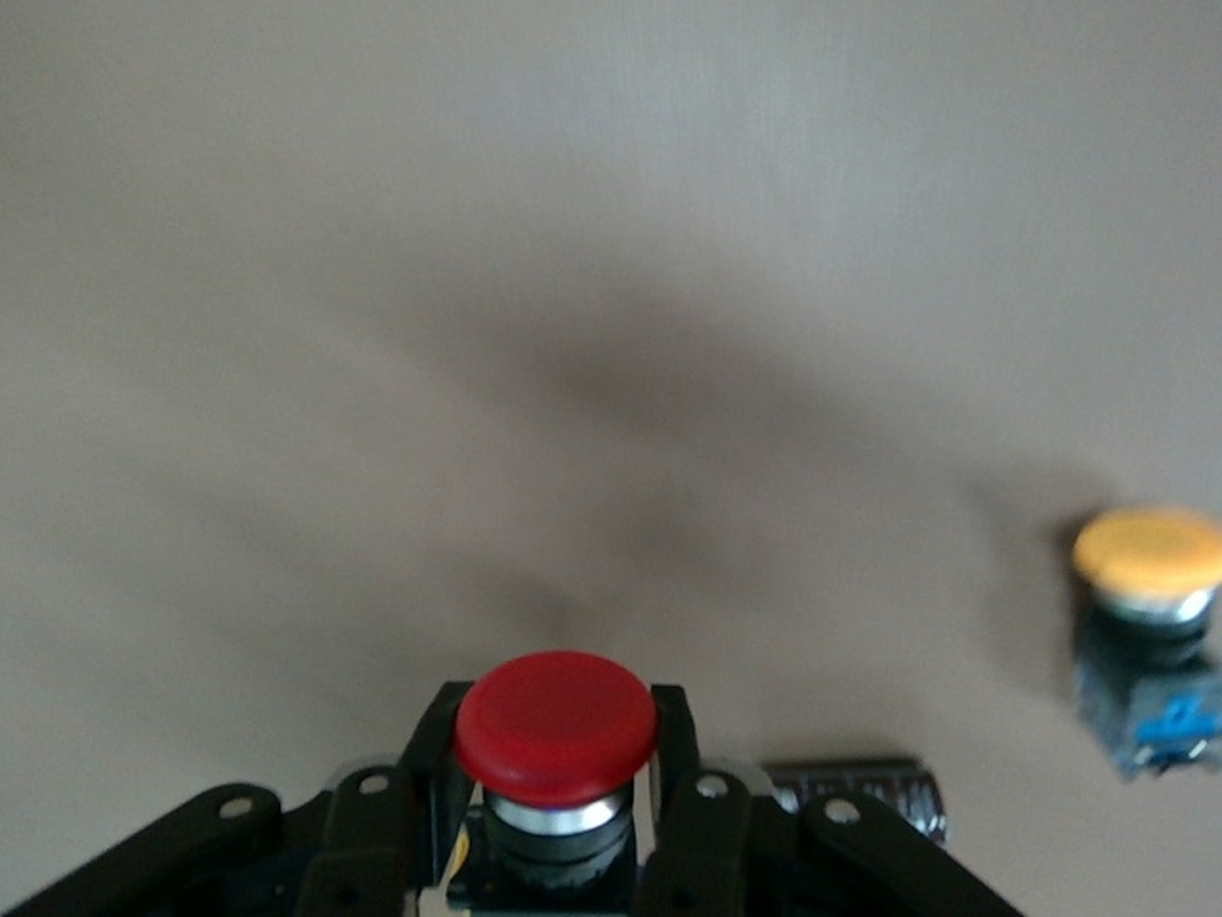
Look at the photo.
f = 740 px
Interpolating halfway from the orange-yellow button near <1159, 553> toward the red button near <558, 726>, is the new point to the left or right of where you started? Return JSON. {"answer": "left"}
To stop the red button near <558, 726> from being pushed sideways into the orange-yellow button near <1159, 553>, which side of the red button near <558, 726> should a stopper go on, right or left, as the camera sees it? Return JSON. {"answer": "right"}
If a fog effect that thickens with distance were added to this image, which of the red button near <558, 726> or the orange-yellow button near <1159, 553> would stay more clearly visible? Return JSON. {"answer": "the red button"}
